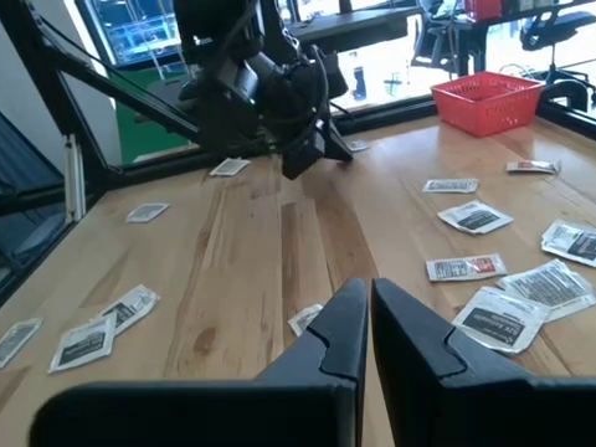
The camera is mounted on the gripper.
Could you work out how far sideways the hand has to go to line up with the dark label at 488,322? 9.7 centimeters right
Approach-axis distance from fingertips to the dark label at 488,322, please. 14.5 centimeters
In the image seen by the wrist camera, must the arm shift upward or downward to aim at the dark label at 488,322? down
